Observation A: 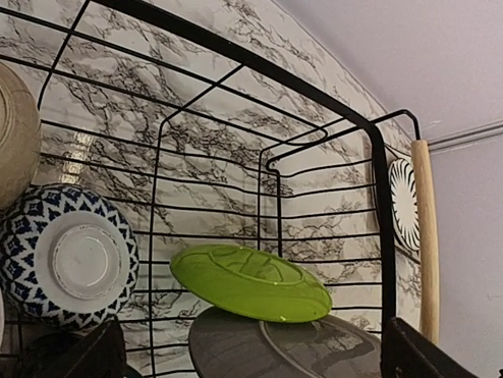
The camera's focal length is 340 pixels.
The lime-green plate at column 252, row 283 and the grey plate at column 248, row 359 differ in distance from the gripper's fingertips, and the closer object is the grey plate.
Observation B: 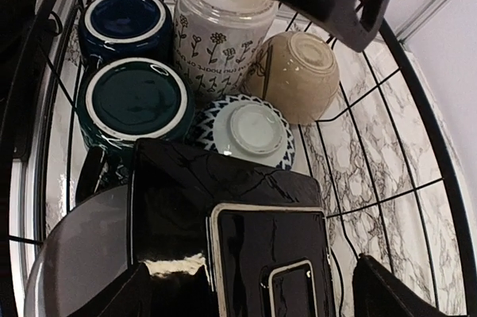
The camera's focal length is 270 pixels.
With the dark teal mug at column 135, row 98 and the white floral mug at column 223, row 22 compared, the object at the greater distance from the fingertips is the white floral mug.
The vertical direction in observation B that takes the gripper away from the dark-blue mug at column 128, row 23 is down.
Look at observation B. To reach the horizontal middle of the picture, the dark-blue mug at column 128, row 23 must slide right.
